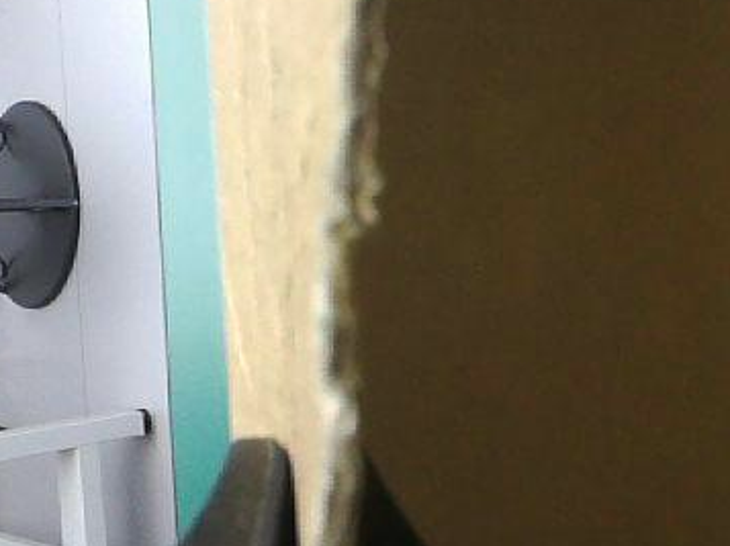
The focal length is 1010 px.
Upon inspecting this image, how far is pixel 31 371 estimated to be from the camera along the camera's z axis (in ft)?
6.86

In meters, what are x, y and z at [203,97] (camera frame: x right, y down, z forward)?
(-0.074, -0.081, 0.458)

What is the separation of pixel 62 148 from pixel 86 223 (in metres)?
0.16

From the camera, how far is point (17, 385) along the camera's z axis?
2138mm

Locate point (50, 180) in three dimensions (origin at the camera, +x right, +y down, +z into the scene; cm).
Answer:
(-62.7, -18.4, 197.8)

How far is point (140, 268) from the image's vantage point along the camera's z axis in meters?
1.78

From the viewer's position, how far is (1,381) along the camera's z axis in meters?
2.19

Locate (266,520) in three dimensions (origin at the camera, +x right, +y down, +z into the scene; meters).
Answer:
(-0.009, 0.023, 0.095)

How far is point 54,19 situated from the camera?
1958mm

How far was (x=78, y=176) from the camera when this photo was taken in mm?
1916

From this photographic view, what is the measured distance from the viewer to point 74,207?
1.90 m

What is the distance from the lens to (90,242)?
1900 millimetres

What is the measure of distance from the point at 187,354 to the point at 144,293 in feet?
4.38

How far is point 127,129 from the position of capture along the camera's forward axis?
1.79 m
